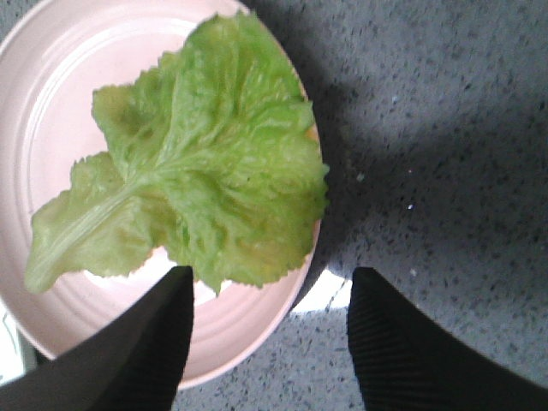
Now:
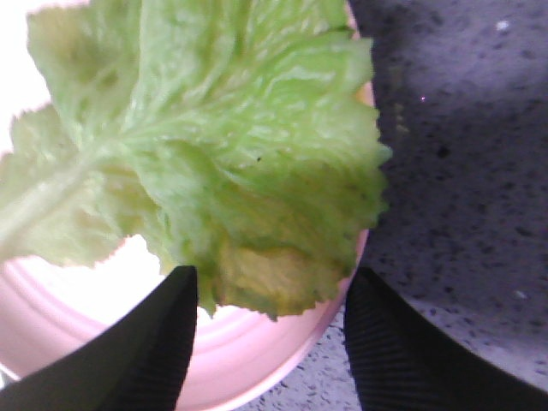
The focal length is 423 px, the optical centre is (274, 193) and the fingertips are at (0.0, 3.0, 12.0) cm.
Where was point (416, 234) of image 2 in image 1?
[345, 232]
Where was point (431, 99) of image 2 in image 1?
[353, 143]
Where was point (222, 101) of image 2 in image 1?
[224, 143]
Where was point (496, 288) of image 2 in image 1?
[397, 268]
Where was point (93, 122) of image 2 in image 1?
[136, 161]
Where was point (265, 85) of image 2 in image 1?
[251, 130]
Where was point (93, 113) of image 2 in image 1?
[136, 155]
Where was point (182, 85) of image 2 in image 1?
[198, 133]
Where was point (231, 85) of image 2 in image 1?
[230, 133]
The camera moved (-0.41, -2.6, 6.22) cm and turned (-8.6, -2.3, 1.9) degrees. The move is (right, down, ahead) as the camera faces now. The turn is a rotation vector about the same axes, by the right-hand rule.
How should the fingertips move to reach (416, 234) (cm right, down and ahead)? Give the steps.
Same point in image 1: (345, 232)
Lens distortion: small
Without the rotation = (345, 232) rotated by (8.6, 2.3, -1.9) degrees = (363, 166)
Shift in y = 166 - 234 = -68 px
Pixels from centre = 166 - 193 = -27 px
Depth = (focal length * move down - pixels from centre * move ahead) / shift = (423 * (-2.6) - (-27) * 6.22) / (-68) = (-1099.8 - (-167.94)) / (-68) = -931.86 / (-68) = 13.7 cm
Right of the camera = (x - centre x) * depth / focal length = (416 - 274) * 13.7 / 423 = 4.6 cm
Down from the camera = (y - centre y) * depth / focal length = (234 - 193) * 13.7 / 423 = 1.3 cm
Offset = (right, down, depth) - fingertips = (4.6, 1.3, 13.7) - (0.0, 3.0, 12.0) = (4.6, -1.7, 1.7) cm
If I closed now, would that point be between the fingertips? no
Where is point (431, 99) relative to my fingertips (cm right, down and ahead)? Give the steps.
Same point in image 1: (353, 143)
Lens distortion: small
Without the rotation = (353, 143) rotated by (8.6, 2.3, -1.9) degrees = (371, 73)
Shift in x = 371 - 431 = -60 px
Pixels from centre = 371 - 274 = 97 px
Depth = (focal length * move right - pixels from centre * move ahead) / shift = (423 * (-0.41) - 97 * 6.22) / (-60) = (-173.43 - 603.34) / (-60) = -776.77 / (-60) = 12.9 cm
Right of the camera = (x - centre x) * depth / focal length = (431 - 274) * 12.9 / 423 = 4.8 cm
Down from the camera = (y - centre y) * depth / focal length = (99 - 193) * 12.9 / 423 = -2.9 cm
Offset = (right, down, depth) - fingertips = (4.8, -2.9, 12.9) - (0.0, 3.0, 12.0) = (4.8, -5.9, 0.9) cm
If I closed now, would that point be between the fingertips? no
